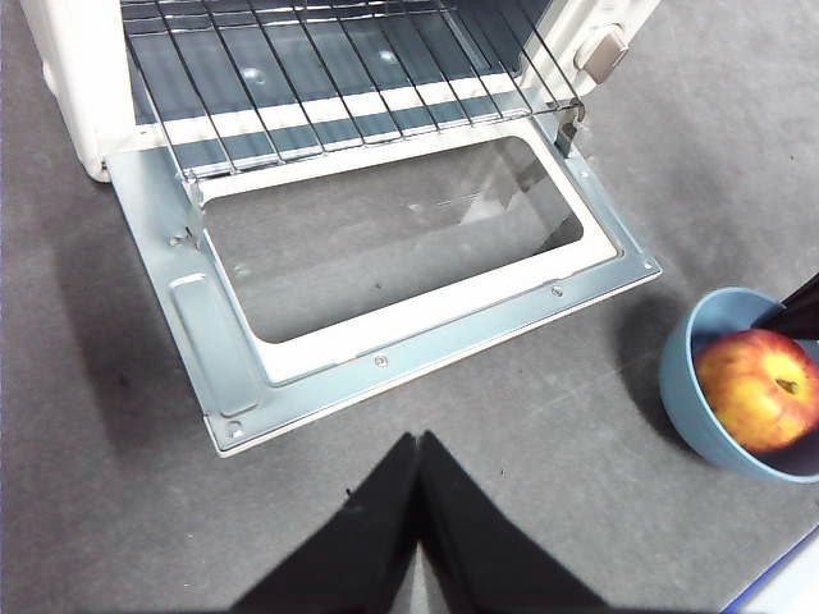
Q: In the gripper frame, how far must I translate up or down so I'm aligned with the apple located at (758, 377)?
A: For the arm to point straight at the apple located at (758, 377), its up/down shift in the gripper's own frame is 90 mm down.
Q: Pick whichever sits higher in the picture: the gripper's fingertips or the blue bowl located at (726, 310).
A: The blue bowl located at (726, 310) is higher in the picture.
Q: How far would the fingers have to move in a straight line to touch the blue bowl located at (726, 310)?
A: 346 mm, roughly.
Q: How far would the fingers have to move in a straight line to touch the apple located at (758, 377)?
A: 301 mm, roughly.
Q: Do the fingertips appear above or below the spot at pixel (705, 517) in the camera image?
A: In the camera image, the fingertips are above the spot at pixel (705, 517).
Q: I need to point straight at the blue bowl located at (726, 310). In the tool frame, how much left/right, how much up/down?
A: It's 208 mm right and 70 mm down in the gripper's frame.
